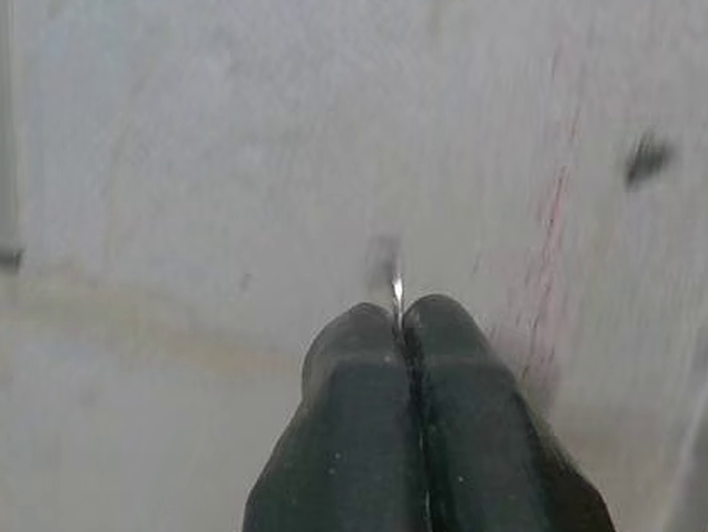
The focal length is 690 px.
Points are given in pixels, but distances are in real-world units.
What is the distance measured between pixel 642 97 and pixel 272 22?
0.117 meters

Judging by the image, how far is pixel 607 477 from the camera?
0.245 m

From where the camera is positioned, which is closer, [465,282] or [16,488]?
[465,282]

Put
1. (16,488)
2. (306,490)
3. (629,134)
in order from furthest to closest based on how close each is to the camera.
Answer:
(16,488) > (629,134) > (306,490)

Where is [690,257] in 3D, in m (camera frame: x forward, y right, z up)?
(0.216, 0.104, 0.002)

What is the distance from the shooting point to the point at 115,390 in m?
0.292

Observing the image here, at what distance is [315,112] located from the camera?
0.231m

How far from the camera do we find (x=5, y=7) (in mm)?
245

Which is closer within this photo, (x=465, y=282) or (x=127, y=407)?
(x=465, y=282)

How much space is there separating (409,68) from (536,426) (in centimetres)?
16.9

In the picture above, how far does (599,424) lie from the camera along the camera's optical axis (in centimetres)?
24.1

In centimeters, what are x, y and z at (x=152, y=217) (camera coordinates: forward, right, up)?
(25.9, -7.7, 1.8)

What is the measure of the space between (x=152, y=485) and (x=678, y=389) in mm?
220

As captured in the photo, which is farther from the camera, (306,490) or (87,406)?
(87,406)

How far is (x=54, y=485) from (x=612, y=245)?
27.0 cm

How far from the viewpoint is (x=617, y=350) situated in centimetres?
23.1

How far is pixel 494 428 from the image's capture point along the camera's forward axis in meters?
0.065

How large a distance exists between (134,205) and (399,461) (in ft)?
0.723

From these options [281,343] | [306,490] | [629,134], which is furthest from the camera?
[281,343]

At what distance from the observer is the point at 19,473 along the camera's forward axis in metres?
0.323

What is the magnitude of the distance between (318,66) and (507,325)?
0.354 feet

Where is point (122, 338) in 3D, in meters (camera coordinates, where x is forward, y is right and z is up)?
(0.282, -0.097, -0.031)

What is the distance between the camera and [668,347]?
226 mm
